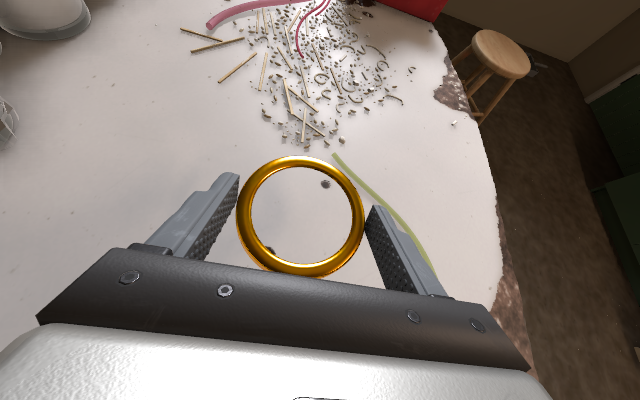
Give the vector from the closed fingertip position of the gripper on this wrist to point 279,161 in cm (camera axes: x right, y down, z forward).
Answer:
(-1.9, -2.9, 0.8)

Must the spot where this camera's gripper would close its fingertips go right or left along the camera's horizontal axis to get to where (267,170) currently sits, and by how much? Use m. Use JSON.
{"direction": "left", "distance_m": 0.026}

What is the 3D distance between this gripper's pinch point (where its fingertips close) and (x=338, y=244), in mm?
77

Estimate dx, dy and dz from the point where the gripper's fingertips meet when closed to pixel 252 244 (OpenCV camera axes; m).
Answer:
(-0.031, 0.024, -0.018)

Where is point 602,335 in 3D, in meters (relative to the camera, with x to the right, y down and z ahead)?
(1.365, 0.655, 1.105)

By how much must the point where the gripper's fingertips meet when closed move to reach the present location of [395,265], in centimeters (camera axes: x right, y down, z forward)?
(4.6, 3.0, -4.0)

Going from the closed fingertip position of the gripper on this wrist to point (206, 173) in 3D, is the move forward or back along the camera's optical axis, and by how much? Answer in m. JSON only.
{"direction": "forward", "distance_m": 0.057}

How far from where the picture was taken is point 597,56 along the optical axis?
2.00 m

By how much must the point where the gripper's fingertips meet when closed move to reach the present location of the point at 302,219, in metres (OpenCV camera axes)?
(-0.007, 0.016, 0.061)

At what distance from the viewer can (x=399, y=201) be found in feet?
0.81

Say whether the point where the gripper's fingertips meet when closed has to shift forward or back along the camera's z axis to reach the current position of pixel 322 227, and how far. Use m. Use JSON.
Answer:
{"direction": "forward", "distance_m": 0.063}

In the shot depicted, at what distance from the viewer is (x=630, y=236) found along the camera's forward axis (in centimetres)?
129.1

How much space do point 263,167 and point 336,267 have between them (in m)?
0.08

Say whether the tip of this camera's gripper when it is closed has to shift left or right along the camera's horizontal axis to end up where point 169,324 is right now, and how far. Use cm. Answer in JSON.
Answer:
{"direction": "left", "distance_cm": 2.1}

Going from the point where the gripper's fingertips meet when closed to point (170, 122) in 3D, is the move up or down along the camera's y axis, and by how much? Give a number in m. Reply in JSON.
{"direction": "up", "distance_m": 0.076}

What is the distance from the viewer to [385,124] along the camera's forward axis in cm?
28.8

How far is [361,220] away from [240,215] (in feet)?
0.26

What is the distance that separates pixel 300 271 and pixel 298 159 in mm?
77

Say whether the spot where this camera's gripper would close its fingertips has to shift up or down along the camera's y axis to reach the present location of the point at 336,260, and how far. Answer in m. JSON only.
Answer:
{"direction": "down", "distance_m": 0.036}

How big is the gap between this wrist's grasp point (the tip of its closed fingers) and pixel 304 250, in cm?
6.7
